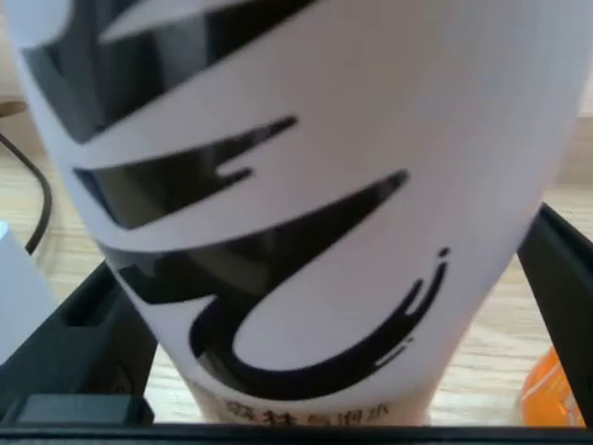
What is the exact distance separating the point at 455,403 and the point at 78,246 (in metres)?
0.237

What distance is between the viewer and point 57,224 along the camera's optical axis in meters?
0.283

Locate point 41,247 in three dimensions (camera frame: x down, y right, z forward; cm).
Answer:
(1.6, -16.3, 26.6)

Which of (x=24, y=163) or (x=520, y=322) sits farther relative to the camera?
(x=24, y=163)

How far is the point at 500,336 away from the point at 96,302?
0.590 feet

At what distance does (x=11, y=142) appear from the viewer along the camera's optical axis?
38.9 centimetres

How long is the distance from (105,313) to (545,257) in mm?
101

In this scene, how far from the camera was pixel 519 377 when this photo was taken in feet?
0.567

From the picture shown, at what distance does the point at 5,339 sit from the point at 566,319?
0.618 feet

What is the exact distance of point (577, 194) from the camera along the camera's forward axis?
10.54 inches

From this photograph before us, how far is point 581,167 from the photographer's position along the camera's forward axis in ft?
0.960

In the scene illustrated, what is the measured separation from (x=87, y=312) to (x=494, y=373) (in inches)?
6.66

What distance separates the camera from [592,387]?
0.078 meters

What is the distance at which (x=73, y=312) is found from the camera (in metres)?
0.081

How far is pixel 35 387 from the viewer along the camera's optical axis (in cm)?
6.5

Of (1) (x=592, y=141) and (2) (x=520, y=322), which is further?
(1) (x=592, y=141)

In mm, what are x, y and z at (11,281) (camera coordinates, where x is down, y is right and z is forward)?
(23, -110, 162)

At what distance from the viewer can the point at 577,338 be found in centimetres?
8.3

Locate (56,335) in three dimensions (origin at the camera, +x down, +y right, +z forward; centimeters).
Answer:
(2.1, -4.3, 7.5)
